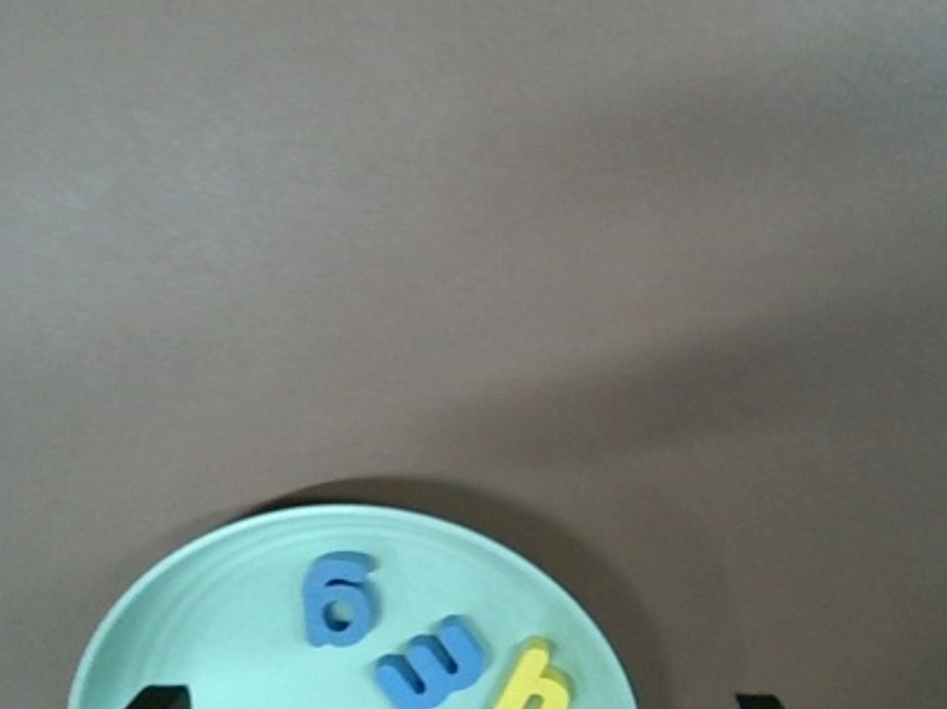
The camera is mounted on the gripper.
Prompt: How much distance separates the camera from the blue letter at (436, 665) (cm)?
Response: around 32.3cm

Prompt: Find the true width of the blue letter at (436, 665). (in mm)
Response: around 25mm

